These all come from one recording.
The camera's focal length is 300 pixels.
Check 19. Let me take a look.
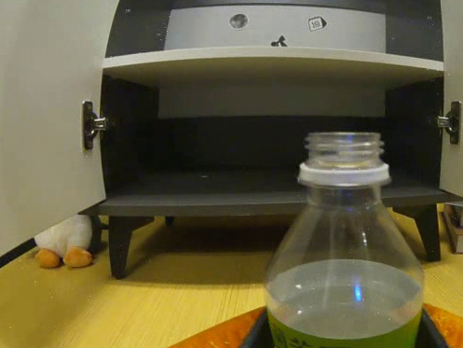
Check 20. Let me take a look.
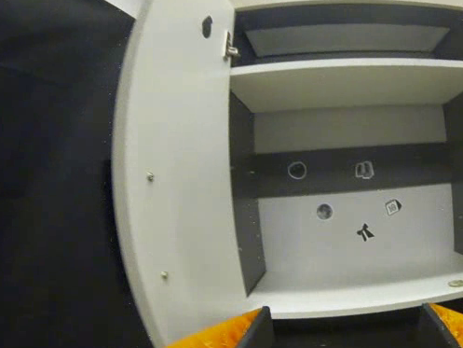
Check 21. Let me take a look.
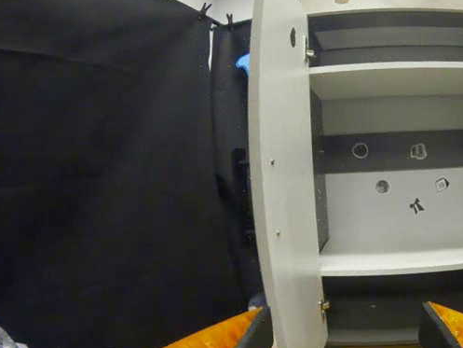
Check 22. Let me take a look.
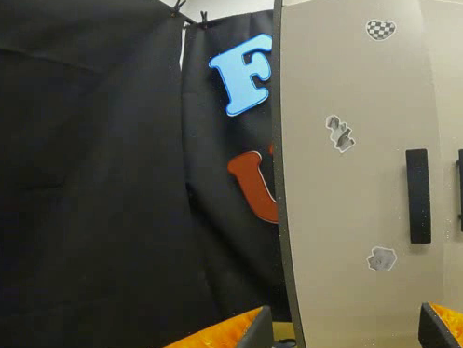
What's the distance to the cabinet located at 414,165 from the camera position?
0.372 meters
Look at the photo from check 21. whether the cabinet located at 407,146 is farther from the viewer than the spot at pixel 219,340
yes
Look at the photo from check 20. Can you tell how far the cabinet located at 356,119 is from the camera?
0.648 meters
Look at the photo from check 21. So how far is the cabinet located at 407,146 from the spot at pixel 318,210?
0.310 meters
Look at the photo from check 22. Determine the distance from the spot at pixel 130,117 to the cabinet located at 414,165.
0.827 meters
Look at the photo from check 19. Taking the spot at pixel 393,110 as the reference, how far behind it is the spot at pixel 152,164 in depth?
0.097 meters
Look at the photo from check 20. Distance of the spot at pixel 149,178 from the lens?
0.256 meters
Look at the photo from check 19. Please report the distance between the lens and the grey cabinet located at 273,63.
0.357 meters
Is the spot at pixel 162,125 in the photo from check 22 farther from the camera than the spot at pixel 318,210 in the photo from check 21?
yes
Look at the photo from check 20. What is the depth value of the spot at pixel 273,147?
0.698 meters
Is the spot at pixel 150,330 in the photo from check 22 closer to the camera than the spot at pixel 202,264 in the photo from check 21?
yes
